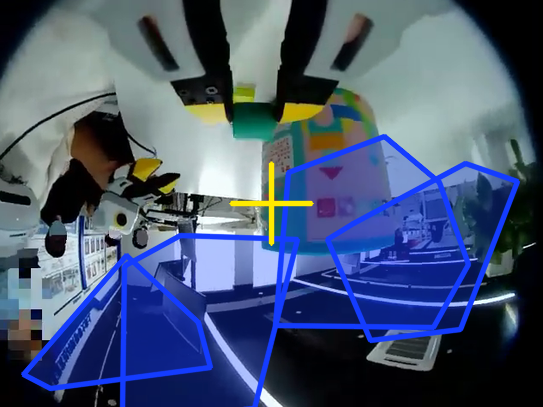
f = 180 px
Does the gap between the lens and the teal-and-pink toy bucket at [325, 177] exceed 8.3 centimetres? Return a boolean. true
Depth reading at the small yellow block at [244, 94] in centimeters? approximately 20.0 centimetres
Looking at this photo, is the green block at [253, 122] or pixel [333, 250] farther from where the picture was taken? pixel [333, 250]
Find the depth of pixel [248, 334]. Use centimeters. approximately 269.4 centimetres
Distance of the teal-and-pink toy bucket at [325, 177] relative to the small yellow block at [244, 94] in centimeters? approximately 14.6 centimetres
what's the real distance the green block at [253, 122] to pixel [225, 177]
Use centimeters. approximately 50.0 centimetres
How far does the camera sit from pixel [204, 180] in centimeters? approximately 60.6 centimetres
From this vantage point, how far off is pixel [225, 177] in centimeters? approximately 59.2 centimetres
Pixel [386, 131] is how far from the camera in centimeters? approximately 28.2 centimetres
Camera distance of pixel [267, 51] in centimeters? approximately 14.3 centimetres
